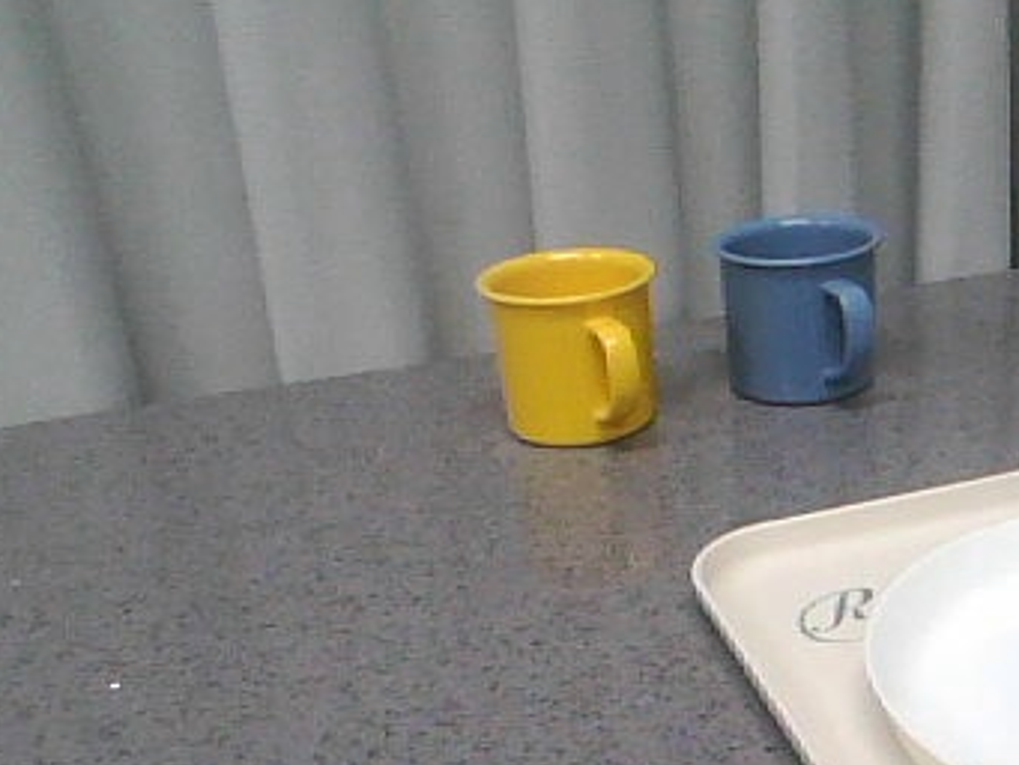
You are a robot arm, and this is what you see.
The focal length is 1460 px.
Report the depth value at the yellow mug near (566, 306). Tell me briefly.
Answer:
Roughly 600 millimetres from the viewpoint.
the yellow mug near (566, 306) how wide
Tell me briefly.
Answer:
I'd estimate 65 millimetres.
